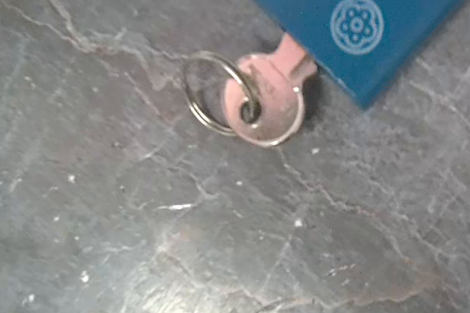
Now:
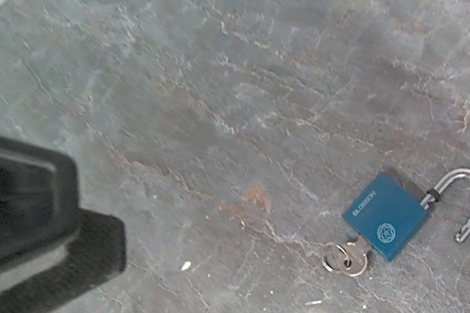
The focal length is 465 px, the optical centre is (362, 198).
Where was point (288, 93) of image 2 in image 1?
out of view
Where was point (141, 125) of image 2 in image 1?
out of view
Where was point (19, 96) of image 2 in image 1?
out of view
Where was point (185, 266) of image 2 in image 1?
out of view
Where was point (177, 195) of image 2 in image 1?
out of view
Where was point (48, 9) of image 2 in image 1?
out of view
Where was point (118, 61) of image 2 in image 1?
out of view
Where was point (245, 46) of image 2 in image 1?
out of view
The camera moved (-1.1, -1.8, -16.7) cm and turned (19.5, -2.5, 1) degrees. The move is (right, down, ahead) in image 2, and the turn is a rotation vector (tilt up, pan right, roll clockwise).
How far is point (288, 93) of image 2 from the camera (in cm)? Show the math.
Match in image 1: out of view, so can't triangulate
Depth ≈ 32.0 cm
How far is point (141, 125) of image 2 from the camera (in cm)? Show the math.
Match in image 1: out of view, so can't triangulate
Depth ≈ 33.4 cm
